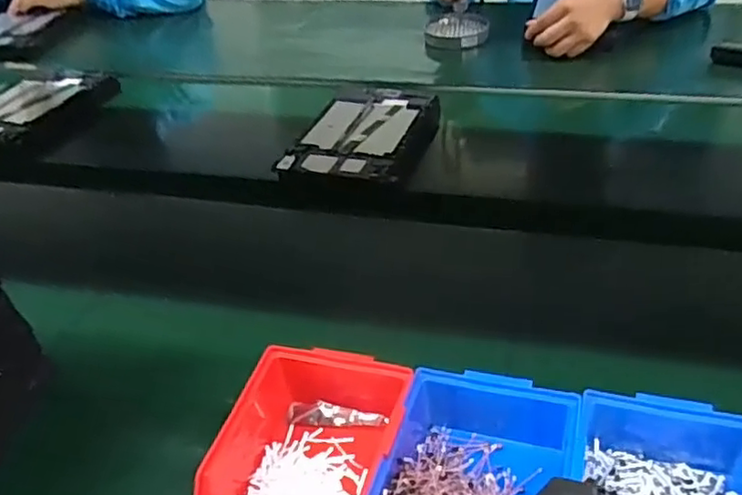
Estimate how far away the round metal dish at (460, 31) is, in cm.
113.0
